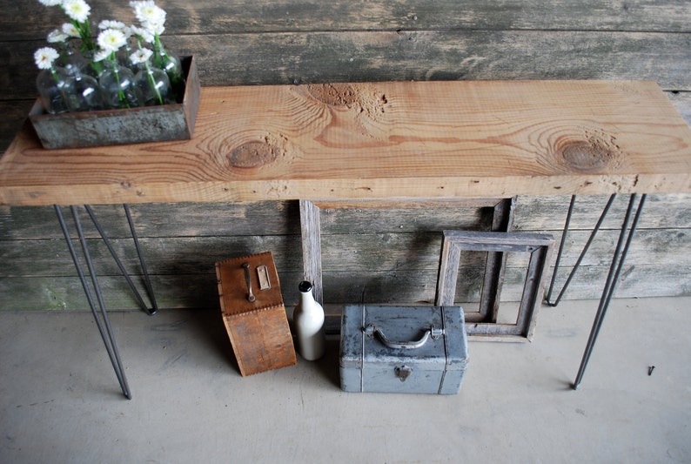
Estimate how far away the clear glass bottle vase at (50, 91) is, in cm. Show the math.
Opposite edges: (48, 69), (54, 114)
Real size ≈ 10.7 cm
Size in the image = √((54 − 48)² + (114 − 69)²) = 45 px
Focal length ≈ 550 px
Distance from the camera = focal length × real size ÷ size in the image = 550 × 10.7 ÷ 45 = 130.8 cm
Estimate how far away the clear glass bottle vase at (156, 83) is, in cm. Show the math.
Opposite edges: (149, 61), (149, 106)
Real size ≈ 10.7 cm
Size in the image = 106 − 61 = 45 px
Distance from the camera = focal length × real size ÷ size in the image = 550 × 10.7 ÷ 45 = 130.8 cm
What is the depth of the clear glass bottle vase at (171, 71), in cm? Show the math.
Opposite edges: (155, 36), (182, 97)
Real size ≈ 16.4 cm
Size in the image = √((182 − 155)² + (97 − 36)²) = 67 px
Distance from the camera = focal length × real size ÷ size in the image = 550 × 16.4 ÷ 67 = 134.6 cm
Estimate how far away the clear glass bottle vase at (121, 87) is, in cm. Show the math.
Opposite edges: (115, 59), (115, 108)
Real size ≈ 11.6 cm
Size in the image = 108 − 59 = 49 px
Distance from the camera = focal length × real size ÷ size in the image = 550 × 11.6 ÷ 49 = 130.2 cm
